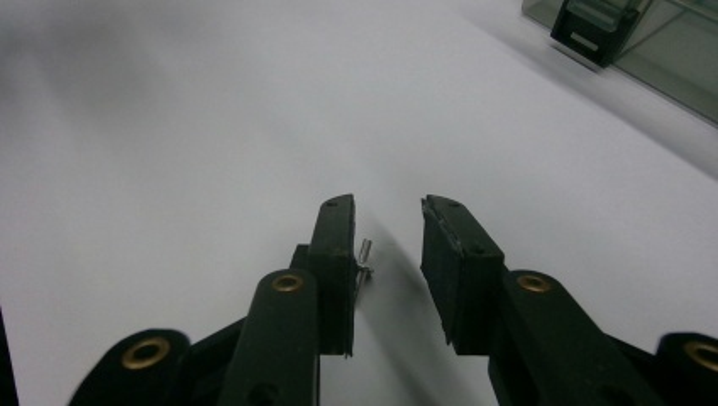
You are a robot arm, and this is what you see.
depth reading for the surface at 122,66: 18.6 cm
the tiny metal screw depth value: 12.1 cm
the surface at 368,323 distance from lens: 11.2 cm
